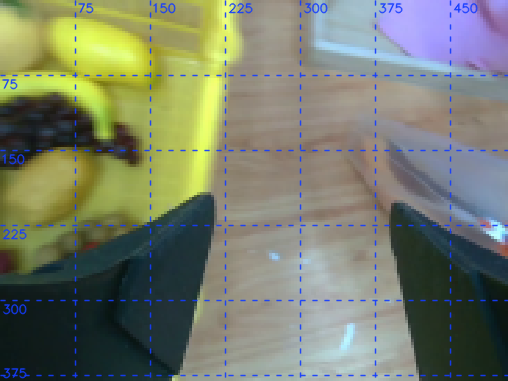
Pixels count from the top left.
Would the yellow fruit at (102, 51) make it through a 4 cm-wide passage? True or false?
false
